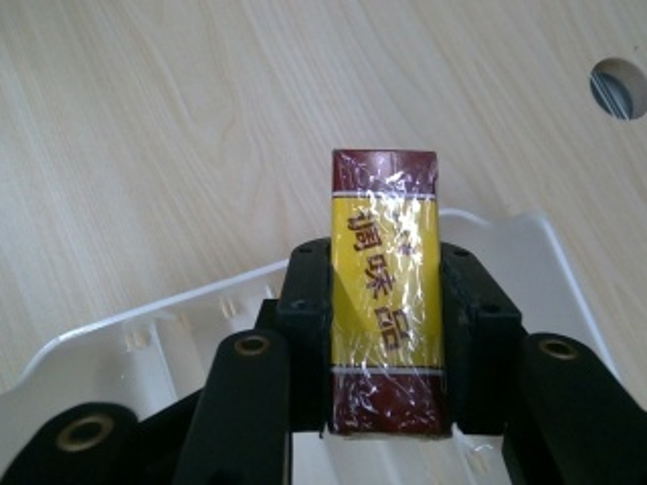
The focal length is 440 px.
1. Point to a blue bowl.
I can't tell, because I don't see any blue bowl.
2. Any idea how far the surface at (25,403) is from the surface at (243,289)?
10.2 centimetres.
3. ok so the surface at (174,160) and the surface at (393,334), which one is further away from the camera in this shot
The surface at (174,160).
4. Point to any box.
(387,294)
